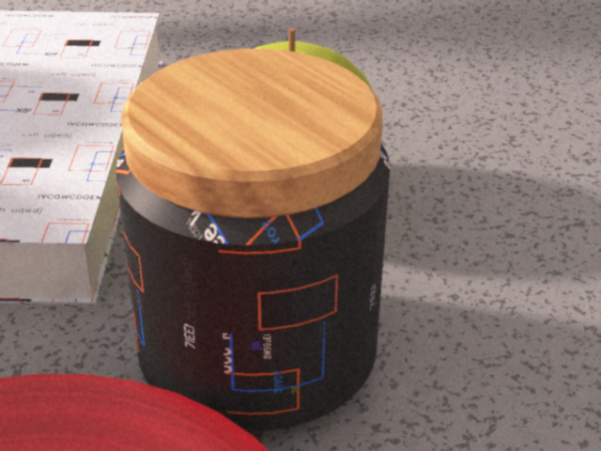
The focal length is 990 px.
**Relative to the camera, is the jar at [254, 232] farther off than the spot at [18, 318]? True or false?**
false

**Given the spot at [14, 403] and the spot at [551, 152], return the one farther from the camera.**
the spot at [551, 152]

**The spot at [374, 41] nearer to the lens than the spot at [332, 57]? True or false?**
false

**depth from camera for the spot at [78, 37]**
47.9 centimeters

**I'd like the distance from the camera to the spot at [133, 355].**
34.1 centimeters

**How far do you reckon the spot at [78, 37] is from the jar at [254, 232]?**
25.3 centimeters

